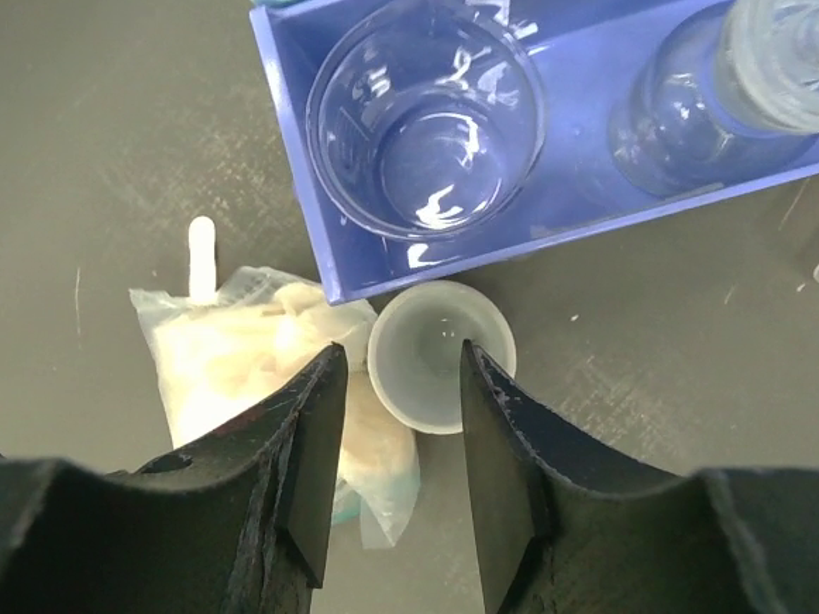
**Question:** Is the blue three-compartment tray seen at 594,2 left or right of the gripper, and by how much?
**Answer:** Right 6.1 centimetres.

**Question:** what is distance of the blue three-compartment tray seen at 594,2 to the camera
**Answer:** 17.8 centimetres.

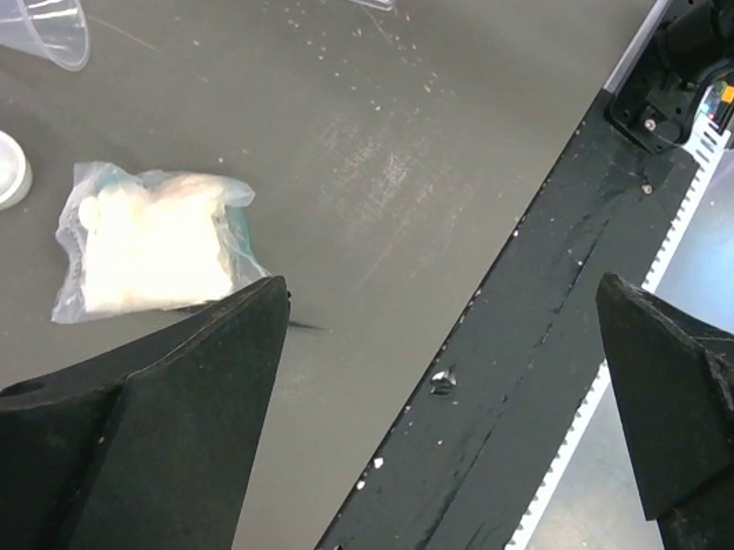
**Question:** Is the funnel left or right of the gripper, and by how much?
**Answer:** Left 21.4 centimetres.

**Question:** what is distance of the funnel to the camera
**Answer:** 28.1 centimetres.

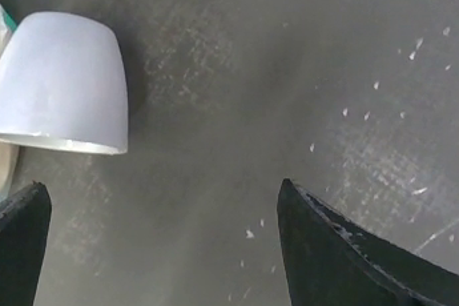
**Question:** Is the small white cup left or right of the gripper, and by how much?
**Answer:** Left 2.9 centimetres.

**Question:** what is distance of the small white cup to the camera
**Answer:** 14.4 centimetres.

